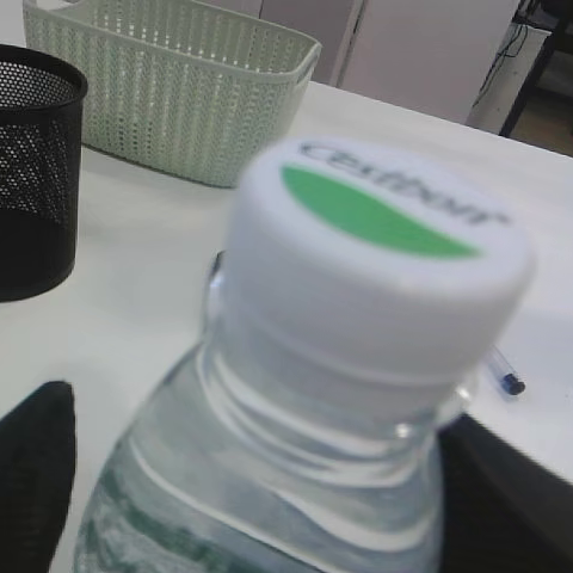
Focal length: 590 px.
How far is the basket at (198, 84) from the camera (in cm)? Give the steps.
Actual size ≈ 19.4 cm
Edge pixels: (27, 41), (291, 119)
Size in pixels = √((291 - 27)² + (119 - 41)²) = 275 px
Depth = focal length × actual size / size in pixels = 590 × 19.4 / 275 = 41.6 cm
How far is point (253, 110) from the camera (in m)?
0.39
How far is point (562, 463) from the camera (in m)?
0.28
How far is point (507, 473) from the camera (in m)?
0.08
